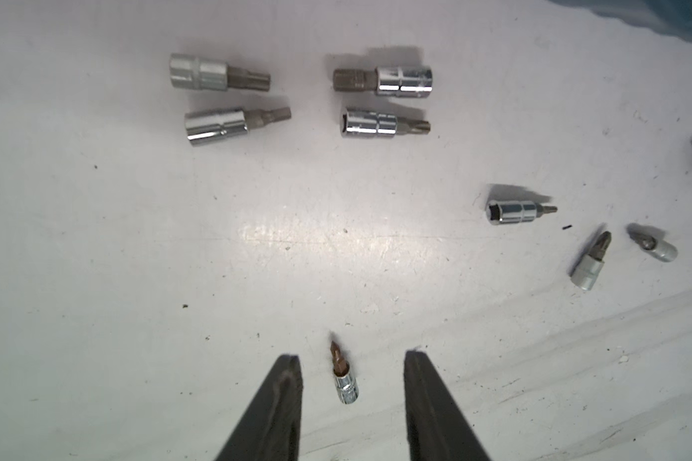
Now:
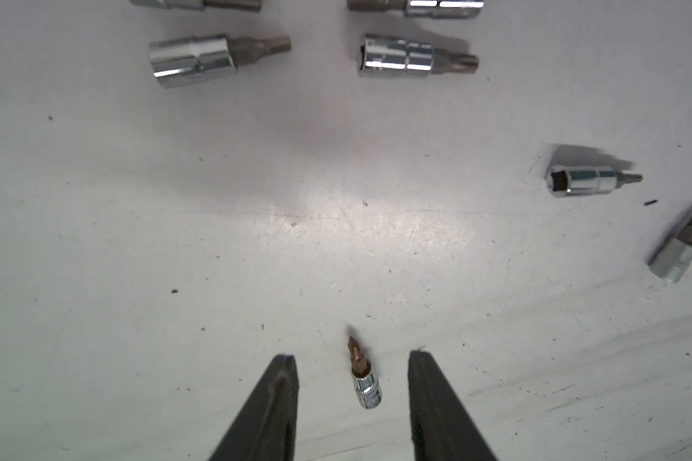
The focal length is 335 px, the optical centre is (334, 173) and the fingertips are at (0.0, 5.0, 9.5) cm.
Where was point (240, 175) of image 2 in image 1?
[246, 210]
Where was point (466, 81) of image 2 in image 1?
[422, 139]
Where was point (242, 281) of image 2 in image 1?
[242, 296]
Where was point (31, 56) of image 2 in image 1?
[87, 122]
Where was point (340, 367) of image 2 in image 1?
[323, 369]
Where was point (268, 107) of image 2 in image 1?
[271, 159]
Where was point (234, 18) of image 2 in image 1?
[248, 95]
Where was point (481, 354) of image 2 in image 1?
[441, 354]
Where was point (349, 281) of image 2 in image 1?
[332, 294]
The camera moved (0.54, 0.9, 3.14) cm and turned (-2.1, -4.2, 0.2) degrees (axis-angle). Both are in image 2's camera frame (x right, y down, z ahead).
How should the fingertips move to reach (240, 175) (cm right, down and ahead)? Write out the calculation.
Same point in image 1: (246, 210)
Lens distortion: small
Without the rotation = (246, 210) rotated by (2.1, 4.2, -0.2) degrees = (272, 197)
Shift in x = 272 − 240 = 32 px
Pixels from centre = 272 − 334 = -62 px
Depth = (focal length × move right − pixels from centre × move ahead) ÷ shift = (335 × 0.54 − (-62) × 3.14) ÷ 32 = (180.9 − (-194.68)) ÷ 32 = 375.58 ÷ 32 = 11.7 cm
Right of the camera = (x − centre x) × depth ÷ focal length = (240 − 334) × 11.7 ÷ 335 = -3.3 cm
Down from the camera = (y − centre y) × depth ÷ focal length = (175 − 173) × 11.7 ÷ 335 = 0.1 cm
From the fingertips = (right, down, depth) − fingertips = (-3.3, 0.1, 11.7) − (0.0, 5.0, 9.5) = (-3.3, -4.9, 2.2) cm
Between the fingers? no
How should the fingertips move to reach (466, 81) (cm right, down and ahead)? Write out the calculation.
Same point in image 1: (422, 139)
Lens distortion: small
Without the rotation = (422, 139) rotated by (2.1, 4.2, -0.2) degrees = (449, 125)
Shift in y = 125 − 81 = 44 px
Pixels from centre = 125 − 173 = -48 px
Depth = (focal length × move down − pixels from centre × move ahead) ÷ shift = (335 × 0.9 − (-48) × 3.14) ÷ 44 = (301.5 − (-150.72)) ÷ 44 = 452.22 ÷ 44 = 10.3 cm
Right of the camera = (x − centre x) × depth ÷ focal length = (466 − 334) × 10.3 ÷ 335 = 4.1 cm
Down from the camera = (y − centre y) × depth ÷ focal length = (81 − 173) × 10.3 ÷ 335 = -2.8 cm
From the fingertips = (right, down, depth) − fingertips = (4.1, -2.8, 10.3) − (0.0, 5.0, 9.5) = (4.1, -7.8, 0.8) cm
Between the fingers? no
